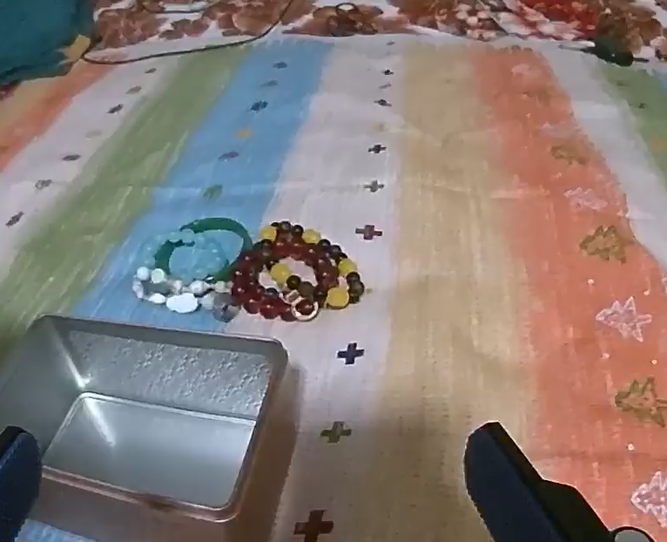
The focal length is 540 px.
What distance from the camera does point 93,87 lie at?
688mm

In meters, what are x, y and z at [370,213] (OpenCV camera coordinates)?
(0.029, -0.045, 0.420)

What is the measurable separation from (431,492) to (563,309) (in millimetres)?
165

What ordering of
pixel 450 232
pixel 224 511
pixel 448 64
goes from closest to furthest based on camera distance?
pixel 224 511, pixel 450 232, pixel 448 64

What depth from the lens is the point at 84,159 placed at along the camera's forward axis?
0.526 m

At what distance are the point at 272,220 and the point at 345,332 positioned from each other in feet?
0.426

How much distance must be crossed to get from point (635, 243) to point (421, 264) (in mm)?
185

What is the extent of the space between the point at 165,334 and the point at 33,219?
0.288 m

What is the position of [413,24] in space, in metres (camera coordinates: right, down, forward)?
(0.134, -0.386, 0.780)

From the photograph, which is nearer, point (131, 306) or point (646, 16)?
point (131, 306)

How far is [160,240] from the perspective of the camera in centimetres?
41.4

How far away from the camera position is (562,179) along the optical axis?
44.8 centimetres

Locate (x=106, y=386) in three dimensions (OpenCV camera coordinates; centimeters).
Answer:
(-13.3, 6.8, 29.1)

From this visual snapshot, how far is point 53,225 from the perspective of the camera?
435 millimetres

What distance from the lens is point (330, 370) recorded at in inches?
12.26

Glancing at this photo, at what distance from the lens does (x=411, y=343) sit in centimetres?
32.2

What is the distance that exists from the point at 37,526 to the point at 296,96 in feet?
1.697

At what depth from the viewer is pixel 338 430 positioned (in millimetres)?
278

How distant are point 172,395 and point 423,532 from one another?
0.154 m

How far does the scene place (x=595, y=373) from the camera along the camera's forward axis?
0.301 meters

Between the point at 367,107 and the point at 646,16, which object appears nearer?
the point at 367,107

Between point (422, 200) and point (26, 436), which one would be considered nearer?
point (26, 436)

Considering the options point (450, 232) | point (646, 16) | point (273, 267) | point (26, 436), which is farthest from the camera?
point (646, 16)
